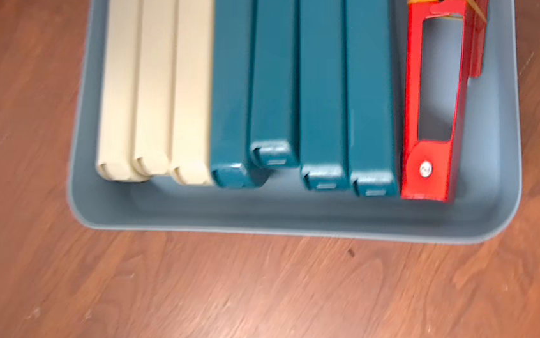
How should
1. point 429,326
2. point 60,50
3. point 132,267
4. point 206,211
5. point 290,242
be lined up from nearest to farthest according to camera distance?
point 429,326 < point 290,242 < point 206,211 < point 132,267 < point 60,50

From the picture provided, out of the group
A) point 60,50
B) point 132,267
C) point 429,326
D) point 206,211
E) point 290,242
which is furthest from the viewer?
point 60,50

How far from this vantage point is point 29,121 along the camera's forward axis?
1.334ft

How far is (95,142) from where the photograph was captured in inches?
12.75

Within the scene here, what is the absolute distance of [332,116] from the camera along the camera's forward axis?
0.796 feet

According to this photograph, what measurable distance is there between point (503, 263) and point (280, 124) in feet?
0.48

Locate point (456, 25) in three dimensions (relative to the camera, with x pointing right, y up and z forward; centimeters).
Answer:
(11.4, 8.2, 24.0)

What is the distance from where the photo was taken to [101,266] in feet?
1.17

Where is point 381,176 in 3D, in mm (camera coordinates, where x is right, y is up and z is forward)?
(61, -4, 228)

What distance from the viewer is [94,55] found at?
32.0cm

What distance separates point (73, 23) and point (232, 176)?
8.48 inches

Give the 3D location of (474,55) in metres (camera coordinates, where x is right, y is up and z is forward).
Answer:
(0.120, 0.063, 0.229)

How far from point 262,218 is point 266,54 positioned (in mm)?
97

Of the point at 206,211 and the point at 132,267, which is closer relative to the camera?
the point at 206,211

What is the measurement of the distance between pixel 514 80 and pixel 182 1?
8.30 inches

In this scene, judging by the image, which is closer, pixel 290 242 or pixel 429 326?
pixel 429 326

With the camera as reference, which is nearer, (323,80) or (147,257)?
(323,80)

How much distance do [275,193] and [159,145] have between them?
7.5 cm

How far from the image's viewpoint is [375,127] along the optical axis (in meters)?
0.23

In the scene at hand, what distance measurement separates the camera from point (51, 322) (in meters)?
0.37

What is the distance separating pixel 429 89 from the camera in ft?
0.81

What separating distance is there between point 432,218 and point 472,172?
0.03m

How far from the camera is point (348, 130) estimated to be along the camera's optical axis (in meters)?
0.24
